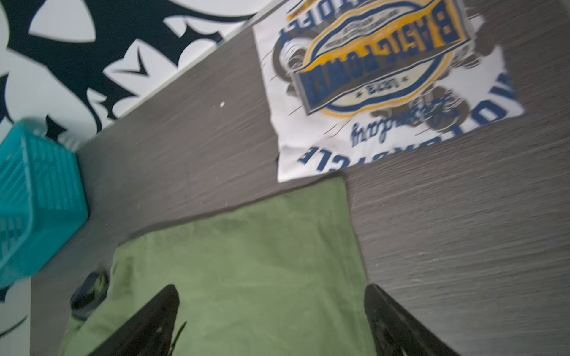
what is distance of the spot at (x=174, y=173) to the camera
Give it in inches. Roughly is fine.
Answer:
15
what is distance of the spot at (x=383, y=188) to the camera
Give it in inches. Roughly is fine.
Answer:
9
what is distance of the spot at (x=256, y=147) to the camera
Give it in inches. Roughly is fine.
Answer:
12
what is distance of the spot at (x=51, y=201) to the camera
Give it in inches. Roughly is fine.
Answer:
16
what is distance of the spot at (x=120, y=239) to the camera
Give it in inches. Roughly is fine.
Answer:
17
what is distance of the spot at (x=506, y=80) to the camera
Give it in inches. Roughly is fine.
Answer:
8
